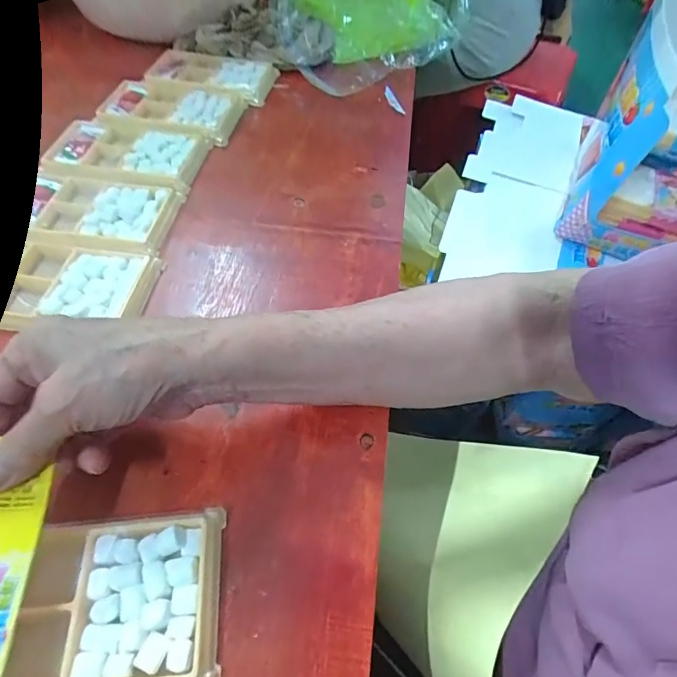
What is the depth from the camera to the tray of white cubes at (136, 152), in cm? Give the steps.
Opposite edges: (52, 145), (201, 166)
Real size across the line of sight ≈ 13.8 cm
Apparent size = √((201 − 52)² + (166 − 145)²) = 150 px
Focal length ≈ 450 px
Distance from the camera = focal length × real size / apparent size = 450 × 13.8 / 150 = 41.4 cm
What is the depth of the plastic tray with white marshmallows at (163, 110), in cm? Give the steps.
Opposite edges: (112, 91), (237, 124)
Real size across the line of sight ≈ 13.0 cm
Apparent size = √((237 − 112)² + (124 − 91)²) = 129 px
Distance from the camera = focal length × real size / apparent size = 450 × 13.0 / 129 = 45.3 cm
